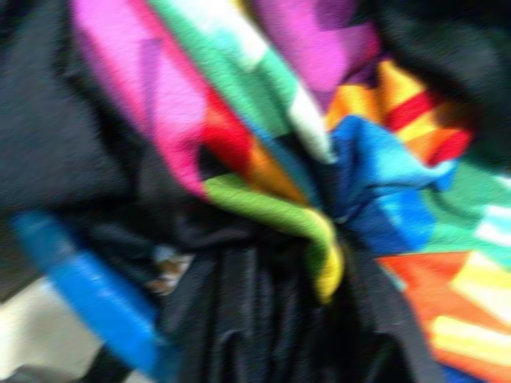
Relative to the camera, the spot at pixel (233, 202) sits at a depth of 3.0 inches.
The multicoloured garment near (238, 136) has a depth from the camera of 3.0 inches.
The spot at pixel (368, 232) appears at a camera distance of 4.0 inches.
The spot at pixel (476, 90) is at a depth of 3.1 inches.
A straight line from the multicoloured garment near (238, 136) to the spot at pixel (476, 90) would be 2.4 inches long.
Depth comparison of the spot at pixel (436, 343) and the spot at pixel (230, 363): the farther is the spot at pixel (436, 343).
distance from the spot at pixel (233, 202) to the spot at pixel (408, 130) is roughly 2.3 inches
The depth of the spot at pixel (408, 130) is 3.8 inches.
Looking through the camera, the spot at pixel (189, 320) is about 3.3 inches away.
